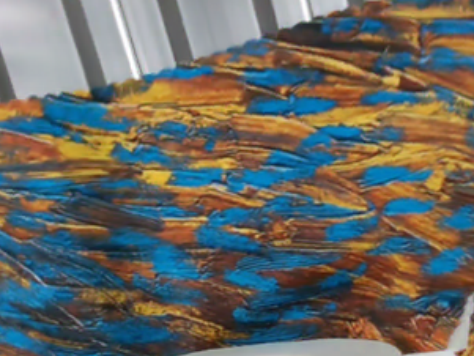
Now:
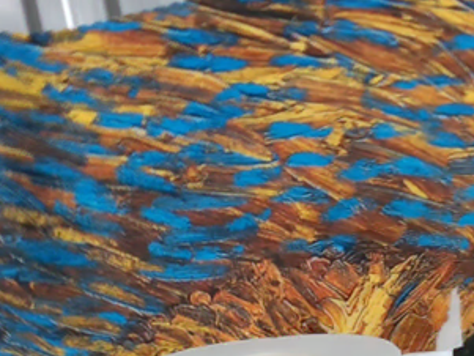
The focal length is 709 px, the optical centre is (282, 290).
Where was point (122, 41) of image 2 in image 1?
[193, 89]
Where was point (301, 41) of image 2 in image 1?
[395, 75]
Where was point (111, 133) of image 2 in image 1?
[188, 191]
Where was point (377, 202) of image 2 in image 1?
out of view
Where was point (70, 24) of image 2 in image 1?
[135, 74]
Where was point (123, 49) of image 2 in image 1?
[196, 98]
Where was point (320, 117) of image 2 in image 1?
[418, 158]
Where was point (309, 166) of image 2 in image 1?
[407, 213]
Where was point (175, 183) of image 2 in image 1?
[260, 241]
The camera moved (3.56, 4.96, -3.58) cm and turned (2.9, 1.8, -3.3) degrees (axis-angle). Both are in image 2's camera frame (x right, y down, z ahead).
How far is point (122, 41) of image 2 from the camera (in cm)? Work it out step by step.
In image 1: (193, 89)
Lens distortion: small
Without the rotation = (193, 89) rotated by (-2.9, -1.8, 3.3) degrees = (182, 121)
Shift in y = 121 − 41 = 80 px
Pixels from centre = 121 − 290 = -169 px
Depth = (focal length × move down − pixels from centre × move ahead) ÷ shift = (709 × 4.96 − (-169) × (-3.58)) ÷ 80 = (3516.64 − 605.02) ÷ 80 = 2911.62 ÷ 80 = 36.4 cm
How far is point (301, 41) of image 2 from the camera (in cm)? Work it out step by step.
In image 1: (395, 75)
Lens distortion: small
Without the rotation = (395, 75) rotated by (-2.9, -1.8, 3.3) degrees = (382, 121)
Shift in x = 382 − 301 = 81 px
Pixels from centre = 382 − 282 = 100 px
Depth = (focal length × move right − pixels from centre × move ahead) ÷ shift = (709 × 3.56 − 100 × (-3.58)) ÷ 81 = (2524.04 − (-358)) ÷ 81 = 2882.04 ÷ 81 = 35.6 cm
